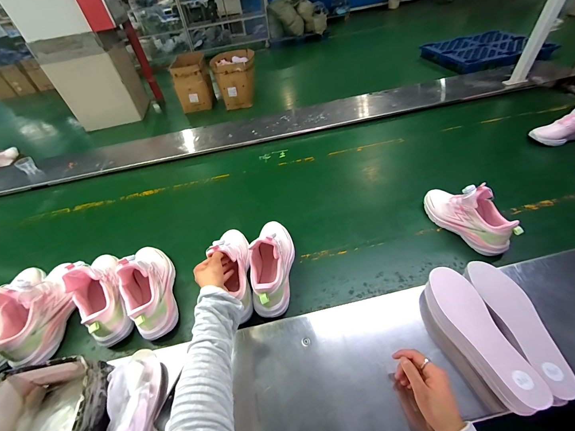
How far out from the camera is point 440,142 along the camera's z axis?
43.75 inches

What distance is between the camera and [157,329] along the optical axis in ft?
1.828

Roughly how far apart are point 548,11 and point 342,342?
1419 mm

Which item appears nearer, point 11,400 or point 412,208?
point 11,400

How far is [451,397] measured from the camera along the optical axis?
1.341ft

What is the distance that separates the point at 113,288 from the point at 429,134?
1.298m

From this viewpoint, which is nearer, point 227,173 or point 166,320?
point 166,320

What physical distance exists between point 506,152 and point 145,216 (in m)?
1.329

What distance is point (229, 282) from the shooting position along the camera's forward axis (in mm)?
570

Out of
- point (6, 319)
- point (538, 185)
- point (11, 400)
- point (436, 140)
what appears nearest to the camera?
point (11, 400)

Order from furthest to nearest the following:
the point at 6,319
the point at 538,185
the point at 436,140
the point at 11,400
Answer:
the point at 436,140, the point at 538,185, the point at 6,319, the point at 11,400

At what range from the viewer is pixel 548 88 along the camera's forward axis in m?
1.161

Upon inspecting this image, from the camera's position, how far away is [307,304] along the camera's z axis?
616mm

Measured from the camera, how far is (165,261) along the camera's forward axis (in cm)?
70.9

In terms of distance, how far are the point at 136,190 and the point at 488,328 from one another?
1.135 m

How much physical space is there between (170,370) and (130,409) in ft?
0.337

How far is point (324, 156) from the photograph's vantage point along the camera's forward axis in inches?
40.46

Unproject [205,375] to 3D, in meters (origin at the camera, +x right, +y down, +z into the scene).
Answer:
(-0.122, 0.236, 0.383)

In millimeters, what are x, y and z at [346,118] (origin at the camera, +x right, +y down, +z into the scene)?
(274, -459, 1209)

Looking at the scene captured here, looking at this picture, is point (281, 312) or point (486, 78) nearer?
point (281, 312)

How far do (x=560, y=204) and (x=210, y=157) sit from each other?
115.7 cm

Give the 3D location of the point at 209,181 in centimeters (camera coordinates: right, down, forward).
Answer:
(-30.7, -13.3, 99.8)

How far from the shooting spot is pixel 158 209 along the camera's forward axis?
0.940 metres
